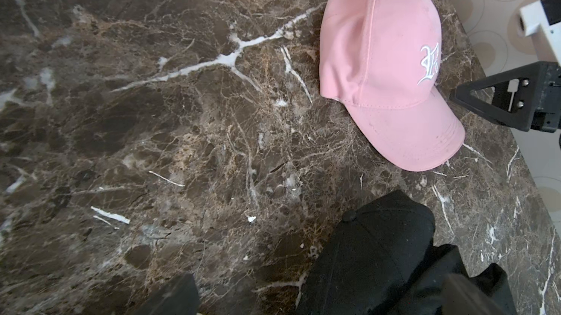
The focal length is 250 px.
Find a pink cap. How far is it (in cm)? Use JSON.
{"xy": [381, 23], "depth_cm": 26.4}
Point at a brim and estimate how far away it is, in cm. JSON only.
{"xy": [416, 135], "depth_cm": 32.7}
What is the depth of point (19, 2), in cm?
19.0
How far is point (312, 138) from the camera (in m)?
0.29
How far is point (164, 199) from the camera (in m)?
0.20
